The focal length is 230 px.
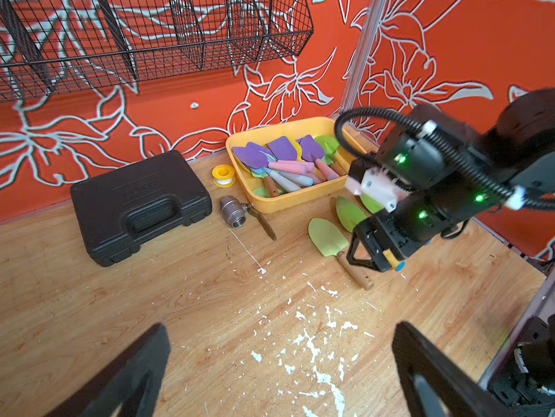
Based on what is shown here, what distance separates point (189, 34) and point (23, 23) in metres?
0.250

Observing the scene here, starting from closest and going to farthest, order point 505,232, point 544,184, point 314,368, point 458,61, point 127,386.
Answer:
1. point 127,386
2. point 544,184
3. point 314,368
4. point 458,61
5. point 505,232

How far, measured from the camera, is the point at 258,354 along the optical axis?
0.391 m

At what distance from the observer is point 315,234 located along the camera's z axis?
54.2cm

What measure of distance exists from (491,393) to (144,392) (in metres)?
0.543

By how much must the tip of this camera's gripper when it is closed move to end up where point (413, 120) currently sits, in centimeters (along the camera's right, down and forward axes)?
(13.5, -13.0, 13.2)

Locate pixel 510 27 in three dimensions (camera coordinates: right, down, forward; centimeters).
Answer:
(50.4, -36.6, 48.7)

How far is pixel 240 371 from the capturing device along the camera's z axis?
1.231 feet

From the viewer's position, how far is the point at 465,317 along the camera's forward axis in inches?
17.91

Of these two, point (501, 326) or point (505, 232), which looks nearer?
point (501, 326)

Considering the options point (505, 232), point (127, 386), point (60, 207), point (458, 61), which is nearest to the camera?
point (127, 386)

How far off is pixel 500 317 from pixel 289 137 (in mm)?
616

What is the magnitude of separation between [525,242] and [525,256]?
0.195ft

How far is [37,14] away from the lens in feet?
1.163

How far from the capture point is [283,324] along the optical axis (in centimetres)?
42.2

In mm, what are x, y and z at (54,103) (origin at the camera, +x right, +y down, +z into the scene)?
(-423, -188, 441)

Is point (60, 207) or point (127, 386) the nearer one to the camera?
point (127, 386)

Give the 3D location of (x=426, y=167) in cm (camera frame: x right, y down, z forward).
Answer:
(15.2, -4.0, 23.6)

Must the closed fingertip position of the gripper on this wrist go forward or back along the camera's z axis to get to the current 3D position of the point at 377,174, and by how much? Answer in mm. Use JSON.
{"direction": "forward", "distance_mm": 209}

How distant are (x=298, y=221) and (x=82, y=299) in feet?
1.438

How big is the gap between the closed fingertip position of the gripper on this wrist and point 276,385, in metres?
0.342

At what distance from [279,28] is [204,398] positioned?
0.738 metres

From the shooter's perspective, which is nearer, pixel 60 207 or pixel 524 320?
pixel 524 320

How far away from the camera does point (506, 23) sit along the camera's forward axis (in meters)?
0.488

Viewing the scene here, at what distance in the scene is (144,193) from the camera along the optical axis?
492 mm

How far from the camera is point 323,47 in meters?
0.700

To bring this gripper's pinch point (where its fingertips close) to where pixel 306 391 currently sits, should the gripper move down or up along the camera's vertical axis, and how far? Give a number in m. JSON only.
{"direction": "down", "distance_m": 0.215}
